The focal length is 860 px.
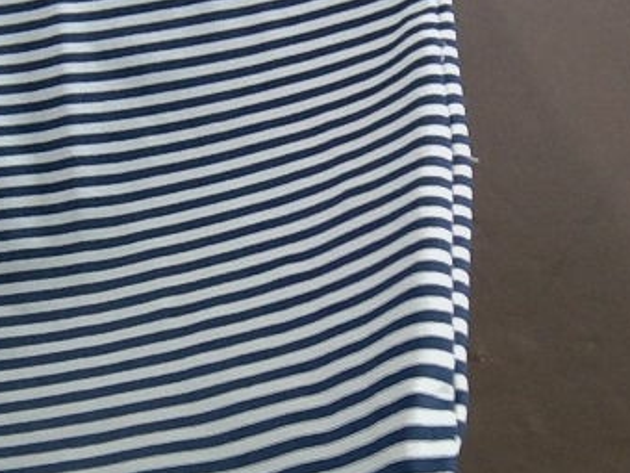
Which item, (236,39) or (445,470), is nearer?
(445,470)

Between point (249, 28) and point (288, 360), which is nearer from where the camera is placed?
point (288, 360)

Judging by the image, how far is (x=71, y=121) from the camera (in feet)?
0.811

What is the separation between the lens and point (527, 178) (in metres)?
0.237

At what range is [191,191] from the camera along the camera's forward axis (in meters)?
0.240

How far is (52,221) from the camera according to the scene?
24.2 centimetres

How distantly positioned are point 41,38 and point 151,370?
0.104 m

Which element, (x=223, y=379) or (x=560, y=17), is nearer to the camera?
(x=223, y=379)

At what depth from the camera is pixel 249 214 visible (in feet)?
0.775

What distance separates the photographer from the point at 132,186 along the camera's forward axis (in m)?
0.242

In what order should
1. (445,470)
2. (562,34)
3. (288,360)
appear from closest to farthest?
(445,470), (288,360), (562,34)

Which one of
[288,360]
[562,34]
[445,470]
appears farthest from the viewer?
[562,34]

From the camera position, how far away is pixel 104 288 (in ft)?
0.775

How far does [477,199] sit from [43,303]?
12.4 centimetres

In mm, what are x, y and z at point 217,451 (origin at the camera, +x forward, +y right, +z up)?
(213, -24, -54)

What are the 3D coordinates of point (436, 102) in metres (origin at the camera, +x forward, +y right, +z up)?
(0.228, 0.032, 0.036)

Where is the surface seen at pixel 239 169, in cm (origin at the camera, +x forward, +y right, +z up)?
(24.1, -2.1, 1.9)

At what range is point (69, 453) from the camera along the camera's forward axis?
0.729 feet

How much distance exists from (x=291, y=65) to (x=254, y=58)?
0.011 meters

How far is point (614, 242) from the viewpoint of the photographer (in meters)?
0.232

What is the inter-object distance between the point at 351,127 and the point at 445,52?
0.032 metres

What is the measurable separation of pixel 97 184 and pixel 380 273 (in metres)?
0.085

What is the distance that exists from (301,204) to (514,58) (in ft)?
0.241
